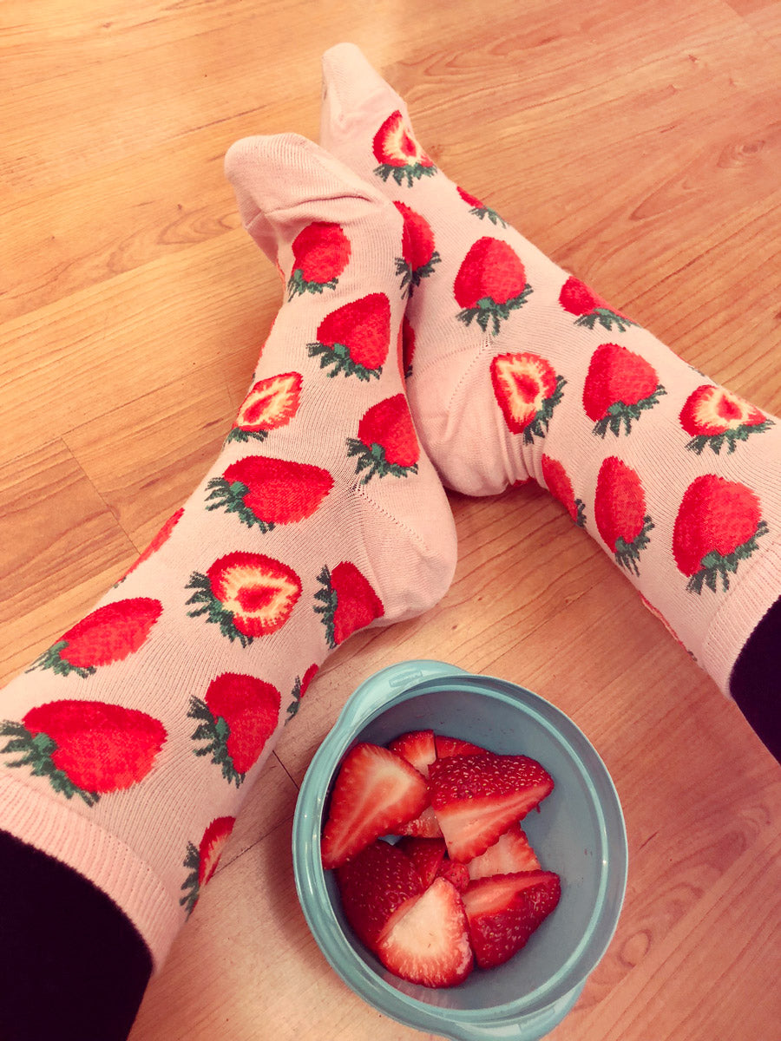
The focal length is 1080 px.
Before I do anything, I need to know how wide the strawberry wedge near (483, 797) is. 2.6 cm
what length is the sliced strawberry near (370, 801) 3.9 cm
To pick up the sliced strawberry near (370, 801), how wide is it across? 2.4 cm
